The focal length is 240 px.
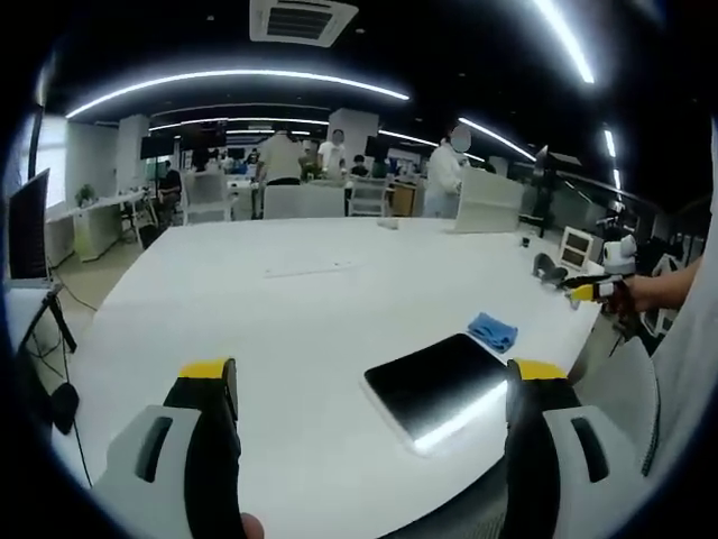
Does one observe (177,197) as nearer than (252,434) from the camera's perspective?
No

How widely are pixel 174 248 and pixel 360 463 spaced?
3.534 feet

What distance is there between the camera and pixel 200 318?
426mm

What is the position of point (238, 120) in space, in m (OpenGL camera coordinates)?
(-3.141, 3.571, -4.356)

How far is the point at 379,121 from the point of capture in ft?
16.36

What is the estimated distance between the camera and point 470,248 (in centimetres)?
101.5

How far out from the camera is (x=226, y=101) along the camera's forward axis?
3428 mm

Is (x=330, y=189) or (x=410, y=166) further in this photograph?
(x=410, y=166)

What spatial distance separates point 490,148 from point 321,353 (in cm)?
672.7

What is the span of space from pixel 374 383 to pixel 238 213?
2.86 m

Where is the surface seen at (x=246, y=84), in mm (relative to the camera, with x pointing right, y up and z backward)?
(-2263, 3411, -3024)

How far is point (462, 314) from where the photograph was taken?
0.52 m

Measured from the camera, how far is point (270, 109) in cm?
419.5

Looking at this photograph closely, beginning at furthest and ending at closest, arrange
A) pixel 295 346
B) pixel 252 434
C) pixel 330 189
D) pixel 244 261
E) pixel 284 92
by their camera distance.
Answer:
pixel 284 92 > pixel 330 189 > pixel 244 261 > pixel 295 346 > pixel 252 434

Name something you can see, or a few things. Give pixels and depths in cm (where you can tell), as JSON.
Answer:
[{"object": "large white table", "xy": [281, 327], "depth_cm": 43.9}, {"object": "thin strip", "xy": [314, 270], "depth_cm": 69.6}, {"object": "monitor", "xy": [29, 230]}, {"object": "dark rectangular mirror", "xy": [442, 384]}, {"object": "folded blue cloth", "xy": [491, 330], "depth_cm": 44.1}]

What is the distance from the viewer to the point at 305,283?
2.012 feet

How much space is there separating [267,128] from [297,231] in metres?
5.42

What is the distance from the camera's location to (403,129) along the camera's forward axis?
5.16 meters
